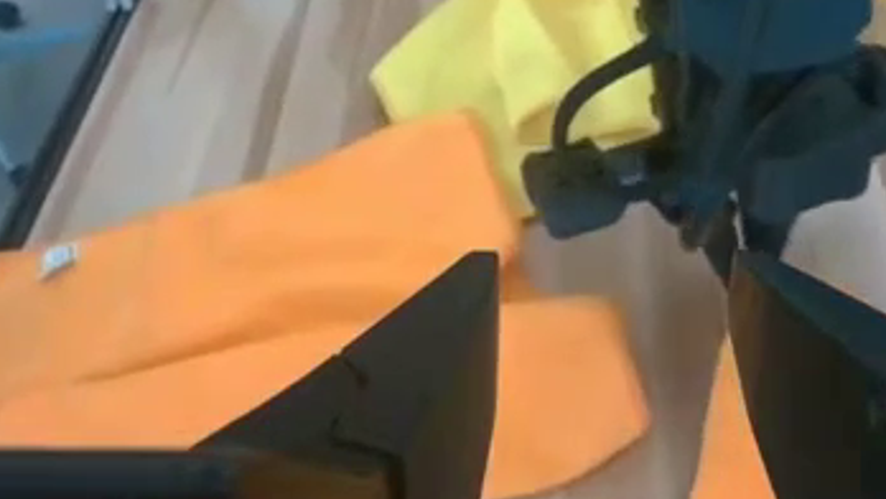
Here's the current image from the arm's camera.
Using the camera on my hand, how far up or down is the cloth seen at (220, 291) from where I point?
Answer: down by 0.174 m
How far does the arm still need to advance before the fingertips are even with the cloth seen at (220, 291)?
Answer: about 0.286 m
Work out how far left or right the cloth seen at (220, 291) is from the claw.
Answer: left by 0.180 m
